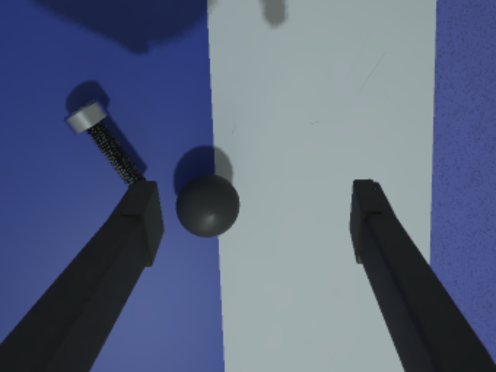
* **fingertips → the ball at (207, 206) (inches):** 3.8
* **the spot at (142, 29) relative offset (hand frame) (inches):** left 2.9; up 1.5; forward 5.1
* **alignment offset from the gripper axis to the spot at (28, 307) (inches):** left 5.8; down 4.5
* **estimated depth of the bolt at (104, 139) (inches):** 10.4
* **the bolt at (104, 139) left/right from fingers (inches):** left 3.7
